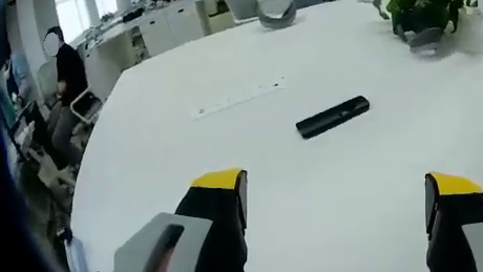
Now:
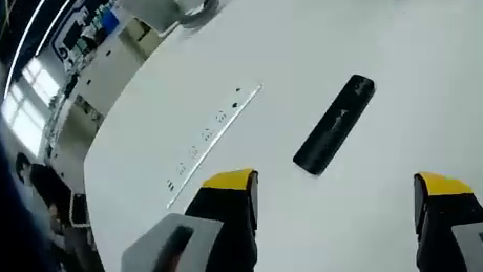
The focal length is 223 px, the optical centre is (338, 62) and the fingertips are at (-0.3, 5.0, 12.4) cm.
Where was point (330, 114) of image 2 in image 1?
[335, 110]
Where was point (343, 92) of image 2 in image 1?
[348, 102]
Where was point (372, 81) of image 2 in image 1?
[369, 104]
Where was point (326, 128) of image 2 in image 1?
[327, 116]
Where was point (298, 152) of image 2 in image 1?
[302, 121]
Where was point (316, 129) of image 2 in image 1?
[320, 114]
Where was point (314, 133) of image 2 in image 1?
[317, 116]
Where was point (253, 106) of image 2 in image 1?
[284, 91]
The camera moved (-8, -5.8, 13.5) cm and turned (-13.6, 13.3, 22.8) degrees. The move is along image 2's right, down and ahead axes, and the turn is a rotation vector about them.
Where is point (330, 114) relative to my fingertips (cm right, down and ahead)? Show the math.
Match in image 1: (335, 110)
Lens distortion: small
Corrected for the turn = (335, 110) rotated by (13.6, -13.3, -22.8) degrees = (293, 66)
Shift in y = 66 - 114 = -48 px
Pixels from centre = 66 - 62 = 4 px
Depth = (focal length * move down - pixels from centre * move ahead) / shift = (223 * (-5.8) - 4 * 13.5) / (-48) = (-1293.4 - 54) / (-48) = -1347.4 / (-48) = 28.1 cm
Right of the camera ~ -1.1 cm
Down from the camera ~ 6.7 cm
From the fingertips = (right, down, depth) - fingertips = (-1.1, 6.7, 28.1) - (-0.3, 5.0, 12.4) = (-0.8, 1.7, 15.7) cm
Between the fingers? no
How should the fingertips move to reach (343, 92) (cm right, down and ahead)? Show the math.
Match in image 1: (348, 102)
Lens distortion: small
Corrected for the turn = (348, 102) rotated by (13.6, -13.3, -22.8) degrees = (301, 53)
Shift in x = 301 - 343 = -42 px
Pixels from centre = 301 - 338 = -37 px
Depth = (focal length * move right - pixels from centre * move ahead) / shift = (223 * (-8) - (-37) * 13.5) / (-42) = (-1784 - (-499.5)) / (-42) = -1284.5 / (-42) = 30.6 cm
Right of the camera = (x - centre x) * depth / focal length = (343 - 338) * 30.6 / 223 = 0.7 cm
Down from the camera = (y - centre y) * depth / focal length = (92 - 62) * 30.6 / 223 = 4.1 cm
From the fingertips = (right, down, depth) - fingertips = (0.7, 4.1, 30.6) - (-0.3, 5.0, 12.4) = (1.0, -0.9, 18.2) cm
Between the fingers? no
